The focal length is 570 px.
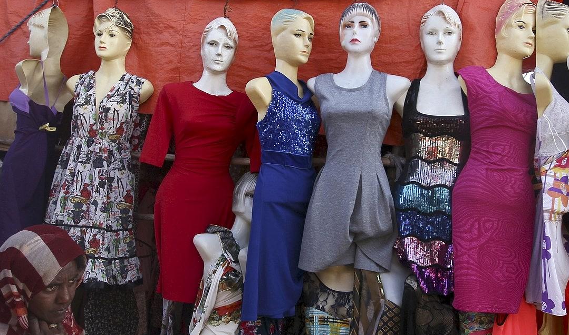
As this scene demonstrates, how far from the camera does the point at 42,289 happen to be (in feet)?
6.98

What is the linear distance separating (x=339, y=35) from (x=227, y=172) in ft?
3.27

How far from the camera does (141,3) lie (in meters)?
3.65

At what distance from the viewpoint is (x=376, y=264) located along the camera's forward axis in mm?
2709

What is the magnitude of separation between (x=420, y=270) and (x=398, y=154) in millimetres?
714

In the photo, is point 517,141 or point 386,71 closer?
point 517,141

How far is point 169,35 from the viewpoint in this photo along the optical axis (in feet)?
11.7

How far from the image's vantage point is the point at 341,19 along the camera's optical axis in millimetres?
3058

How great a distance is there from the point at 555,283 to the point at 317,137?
4.72 ft

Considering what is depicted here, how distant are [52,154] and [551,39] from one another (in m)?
2.85

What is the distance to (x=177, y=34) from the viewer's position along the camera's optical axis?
355cm

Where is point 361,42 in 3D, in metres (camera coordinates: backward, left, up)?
(-2.94, -0.40, 0.64)

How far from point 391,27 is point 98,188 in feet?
6.07

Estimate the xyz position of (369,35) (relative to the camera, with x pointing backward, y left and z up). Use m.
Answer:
(-2.96, -0.44, 0.68)

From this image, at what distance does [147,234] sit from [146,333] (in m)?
0.63

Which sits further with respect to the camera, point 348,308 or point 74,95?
point 74,95

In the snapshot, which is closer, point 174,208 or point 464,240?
point 464,240

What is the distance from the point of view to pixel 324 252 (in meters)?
2.71

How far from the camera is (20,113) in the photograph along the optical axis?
340 centimetres

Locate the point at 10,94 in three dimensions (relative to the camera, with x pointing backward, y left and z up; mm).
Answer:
(-3619, 1685, 449)

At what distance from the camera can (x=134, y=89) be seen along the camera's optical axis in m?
3.33
